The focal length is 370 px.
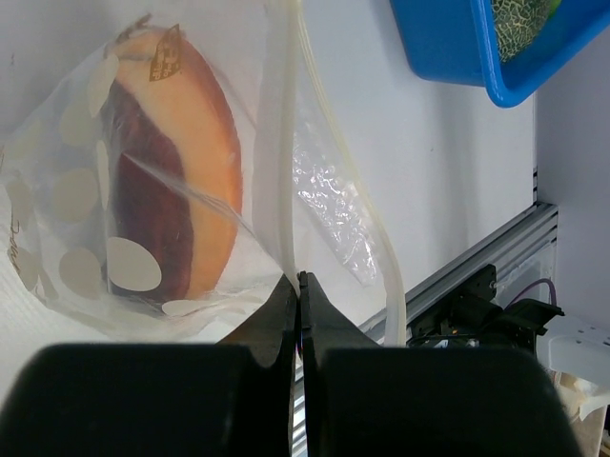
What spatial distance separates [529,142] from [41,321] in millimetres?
704

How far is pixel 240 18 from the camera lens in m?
0.315

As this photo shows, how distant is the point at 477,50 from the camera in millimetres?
332

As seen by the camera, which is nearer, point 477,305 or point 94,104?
point 94,104

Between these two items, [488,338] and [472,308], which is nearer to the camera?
[488,338]

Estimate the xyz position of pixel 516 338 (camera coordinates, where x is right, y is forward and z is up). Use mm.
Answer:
(279, 490, -142)

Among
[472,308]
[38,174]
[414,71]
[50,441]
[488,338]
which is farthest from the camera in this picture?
[472,308]

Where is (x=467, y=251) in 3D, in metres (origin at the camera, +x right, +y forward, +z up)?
(0.261, 0.600, -0.032)

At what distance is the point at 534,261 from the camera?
718 mm

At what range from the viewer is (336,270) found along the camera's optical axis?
0.447m

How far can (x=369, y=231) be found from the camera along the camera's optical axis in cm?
45.8

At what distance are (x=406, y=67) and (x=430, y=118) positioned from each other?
0.076 m

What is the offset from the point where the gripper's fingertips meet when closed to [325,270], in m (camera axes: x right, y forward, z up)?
(0.024, 0.288, -0.026)

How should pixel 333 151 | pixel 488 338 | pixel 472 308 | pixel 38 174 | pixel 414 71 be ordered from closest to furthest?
pixel 38 174 < pixel 333 151 < pixel 414 71 < pixel 488 338 < pixel 472 308

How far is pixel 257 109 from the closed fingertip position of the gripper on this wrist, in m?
0.225

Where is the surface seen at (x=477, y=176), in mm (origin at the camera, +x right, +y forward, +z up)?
(258, 560, 84)

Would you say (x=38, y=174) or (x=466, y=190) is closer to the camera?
(x=38, y=174)

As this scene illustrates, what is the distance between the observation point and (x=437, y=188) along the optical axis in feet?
1.696

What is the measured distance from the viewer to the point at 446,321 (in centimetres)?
59.5

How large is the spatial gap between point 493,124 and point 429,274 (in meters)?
0.244

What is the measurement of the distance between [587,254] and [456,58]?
22.34 inches

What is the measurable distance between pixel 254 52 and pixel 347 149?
14.7 centimetres

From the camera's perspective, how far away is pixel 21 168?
26.1cm

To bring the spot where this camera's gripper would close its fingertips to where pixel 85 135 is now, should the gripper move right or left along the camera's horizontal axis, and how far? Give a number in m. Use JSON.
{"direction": "left", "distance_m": 0.158}

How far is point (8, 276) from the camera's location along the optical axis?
0.283 metres

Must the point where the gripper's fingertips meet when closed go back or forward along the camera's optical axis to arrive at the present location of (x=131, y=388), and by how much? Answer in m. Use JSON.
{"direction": "back", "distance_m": 0.119}

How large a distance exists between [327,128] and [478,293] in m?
0.416
